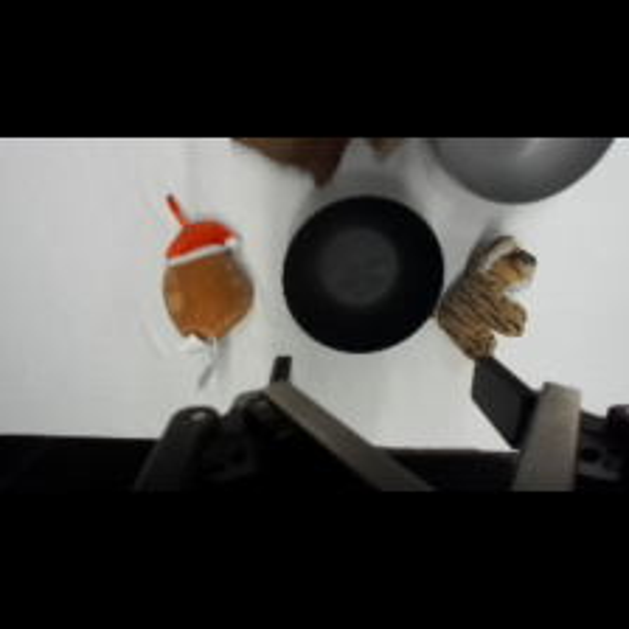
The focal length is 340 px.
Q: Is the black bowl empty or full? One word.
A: Empty
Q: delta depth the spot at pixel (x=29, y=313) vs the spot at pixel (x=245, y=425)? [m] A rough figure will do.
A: 0.36 metres
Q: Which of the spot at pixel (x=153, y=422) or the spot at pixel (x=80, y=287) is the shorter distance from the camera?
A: the spot at pixel (x=80, y=287)
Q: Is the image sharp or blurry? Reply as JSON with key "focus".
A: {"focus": "blurry"}
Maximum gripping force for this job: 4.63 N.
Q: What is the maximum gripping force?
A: 4.63 N
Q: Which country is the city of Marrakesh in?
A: Morocco
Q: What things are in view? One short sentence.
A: A black bowl, part of a grey bowl, a striped tiger-like plush, a brown plush with a red and white hat, a partly visible brown item and gripper fingers are in view.
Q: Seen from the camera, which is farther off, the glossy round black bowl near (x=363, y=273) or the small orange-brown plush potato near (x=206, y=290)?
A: the glossy round black bowl
